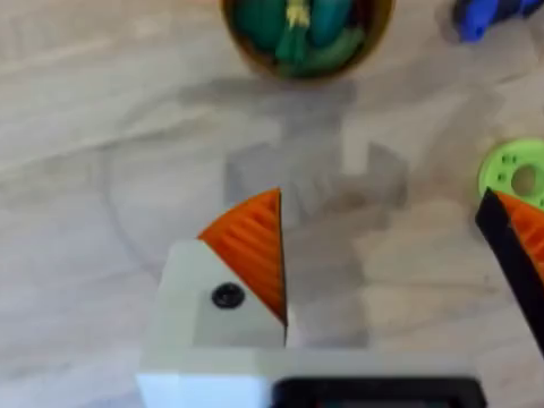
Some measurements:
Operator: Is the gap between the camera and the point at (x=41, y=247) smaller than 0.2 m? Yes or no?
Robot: no
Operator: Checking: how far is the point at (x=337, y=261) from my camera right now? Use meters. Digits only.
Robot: 0.432
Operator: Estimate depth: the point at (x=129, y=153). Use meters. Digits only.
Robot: 0.418
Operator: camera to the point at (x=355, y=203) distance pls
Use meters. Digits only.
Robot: 0.427
